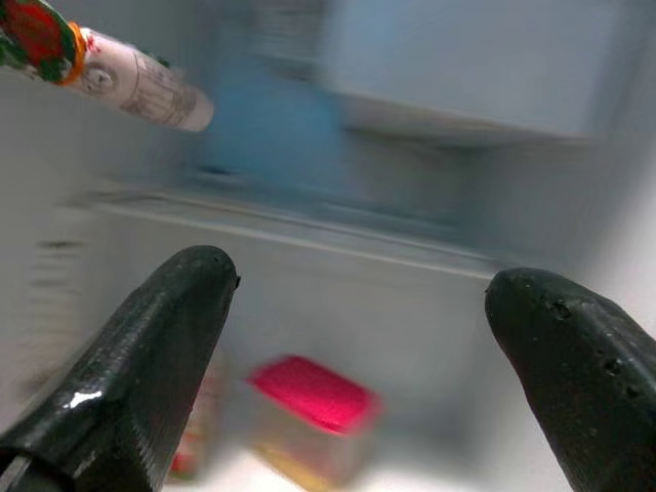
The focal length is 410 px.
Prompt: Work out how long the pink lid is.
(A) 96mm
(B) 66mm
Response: (A) 96mm

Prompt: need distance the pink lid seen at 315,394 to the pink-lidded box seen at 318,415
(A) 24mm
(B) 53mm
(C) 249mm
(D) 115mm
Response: (A) 24mm

